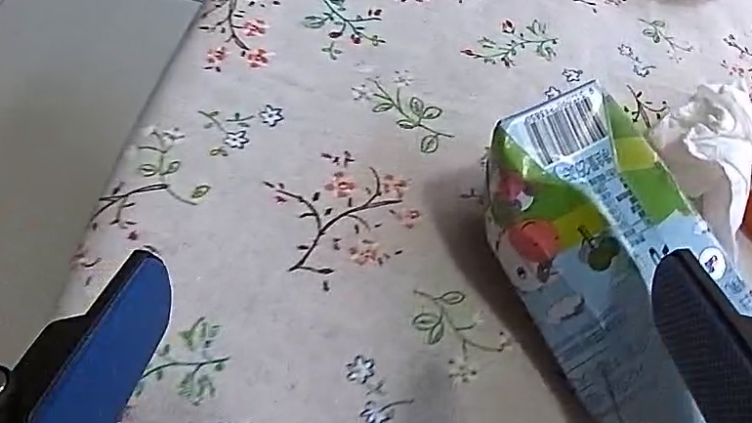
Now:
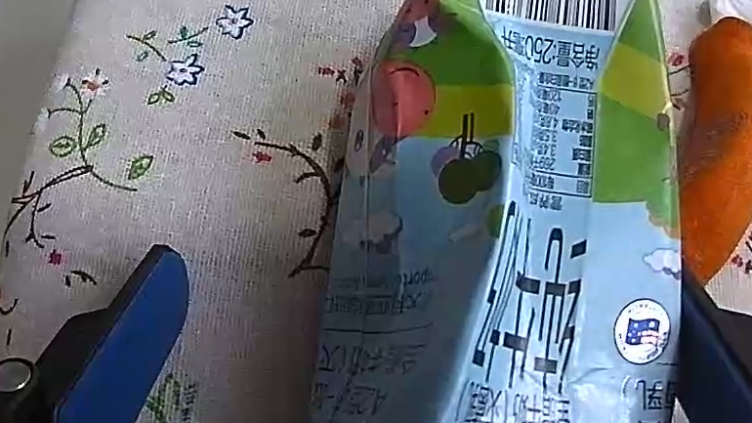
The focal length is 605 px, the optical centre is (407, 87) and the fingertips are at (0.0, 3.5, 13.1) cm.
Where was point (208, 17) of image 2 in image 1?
[254, 109]
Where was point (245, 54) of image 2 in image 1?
[277, 136]
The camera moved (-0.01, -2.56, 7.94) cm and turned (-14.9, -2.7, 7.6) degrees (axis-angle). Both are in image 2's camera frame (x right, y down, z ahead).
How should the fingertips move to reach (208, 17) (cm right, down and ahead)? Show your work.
Match in image 1: (254, 109)
Lens distortion: small
With the camera's turn undone = (254, 109) rotated by (14.9, 2.7, -7.6) degrees = (275, -31)
Shift in x = 275 - 208 = 67 px
Pixels from centre = 275 - 407 = -132 px
Depth = (focal length × move right - pixels from centre × move ahead) / shift = (605 × (-0.01) - (-132) × 7.94) / 67 = (-6.05 - (-1048.08)) / 67 = 1042.03 / 67 = 15.6 cm
Right of the camera ≈ -5.3 cm
Down from the camera ≈ -1.9 cm
From the fingertips = (right, down, depth) - fingertips = (-5.3, -1.9, 15.6) - (0.0, 3.5, 13.1) = (-5.3, -5.4, 2.5) cm
Between the fingers? no
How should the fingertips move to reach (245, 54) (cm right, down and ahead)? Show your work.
Match in image 1: (277, 136)
Lens distortion: small
With the camera's turn undone = (277, 136) rotated by (14.9, 2.7, -7.6) degrees = (303, -7)
Shift in y = -7 - 54 = -61 px
Pixels from centre = -7 - 87 = -94 px
Depth = (focal length × move down - pixels from centre × move ahead) / shift = (605 × (-2.56) - (-94) × 7.94) / (-61) = (-1548.8 - (-746.36)) / (-61) = -802.44 / (-61) = 13.2 cm
Right of the camera = (x - centre x) × depth / focal length = (245 - 407) × 13.2 / 605 = -3.5 cm
Down from the camera = (y - centre y) × depth / focal length = (54 - 87) × 13.2 / 605 = -0.7 cm
From the fingertips = (right, down, depth) - fingertips = (-3.5, -0.7, 13.2) - (0.0, 3.5, 13.1) = (-3.5, -4.2, 0.1) cm
Between the fingers? no
